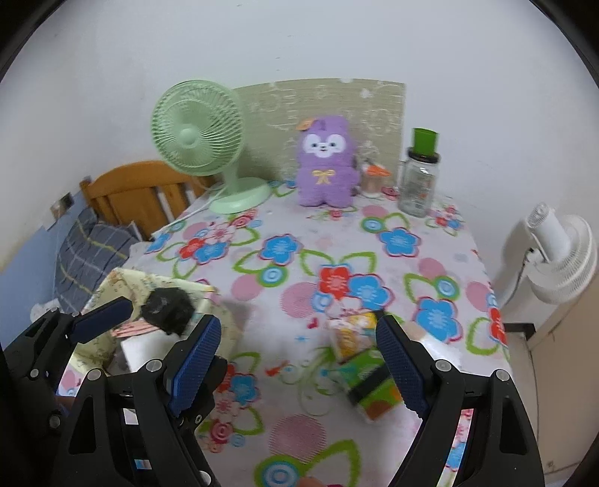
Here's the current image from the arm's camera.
Operator: Are the camera and the spot at <492, 270> separated by more than 51 inches? Yes or no?
Robot: No.
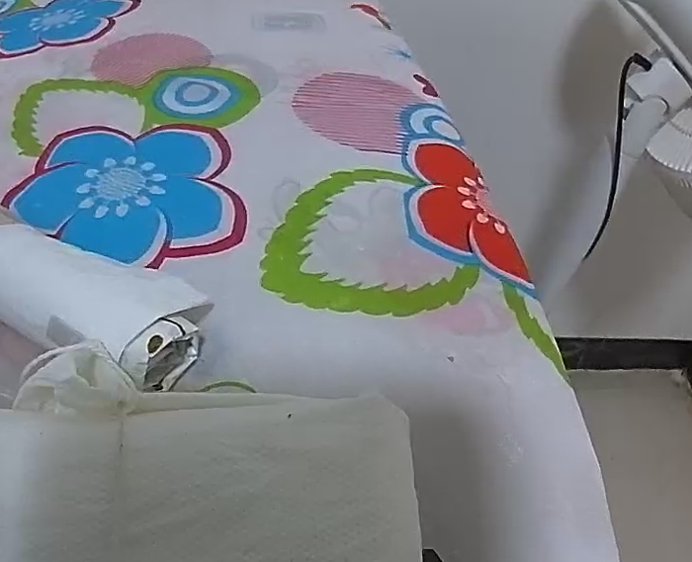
Operator: Are the camera and the spot at <661, 454> separated by more than 20 inches? Yes or no?
Robot: Yes.
